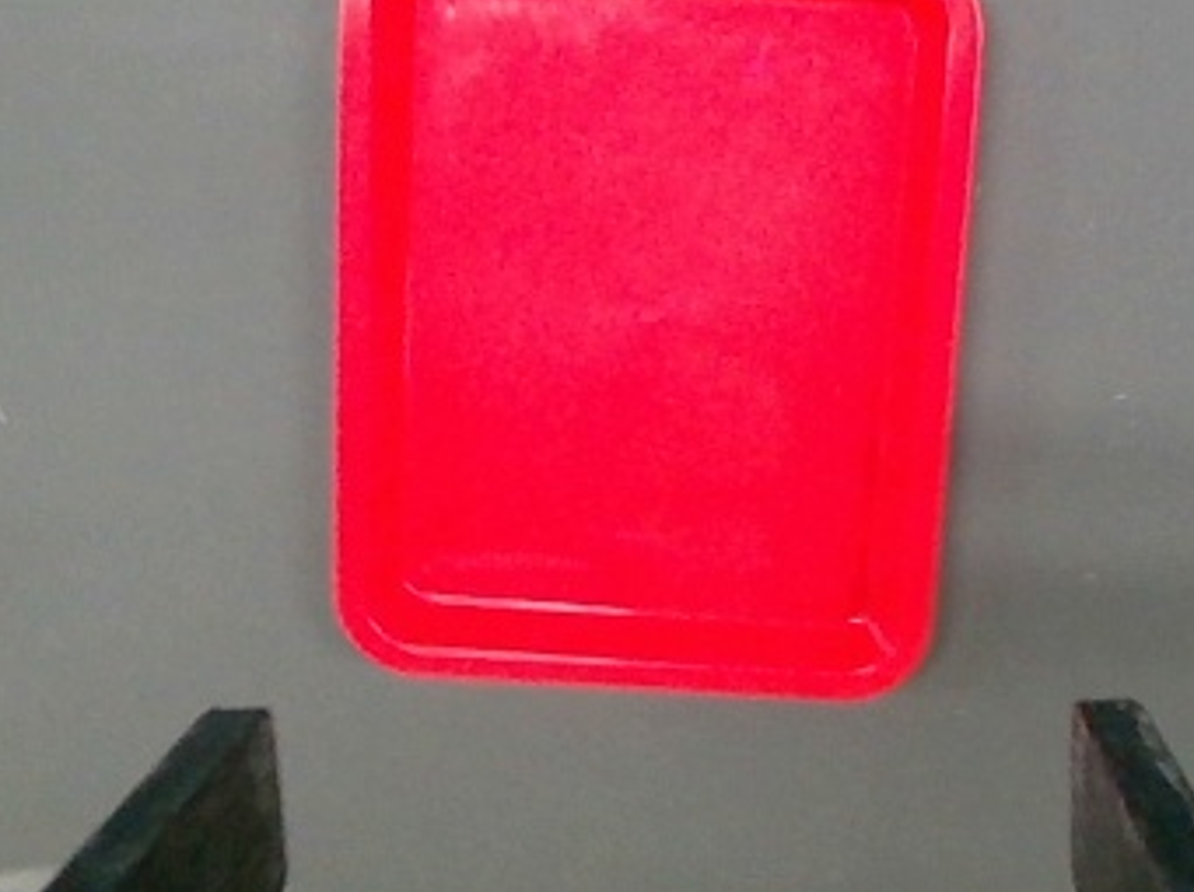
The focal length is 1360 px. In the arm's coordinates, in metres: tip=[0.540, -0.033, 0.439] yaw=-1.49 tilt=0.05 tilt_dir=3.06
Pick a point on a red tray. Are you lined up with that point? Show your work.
Red tray: pixel (653, 302)
Where the gripper would land: (752, 284)
Gap right in the image ≈ -0.045 m
Gap up in the image ≈ -0.007 m
Image right, in the arm's axes = (cos(yaw), sin(yaw)) = (cos(-1.49), sin(-1.49)) = (0.081, -0.997)
Image up, in the arm's axes = (-sin(yaw), cos(yaw)) = (0.997, 0.081)
Move = gap right * image right + gap up * image up = -0.045 * (0.081, -0.997) + (-0.007) * (0.997, 0.081) = (-0.011, 0.044) m
Target = tip + move = (0.540, -0.033) + (-0.011, 0.044) = (0.529, 0.011) m
Length of the move = sqrt((-0.011)^2 + 0.044^2) = 0.045 m
Lined up (within 0.02 m)? 0.045 >= 0.02, so no
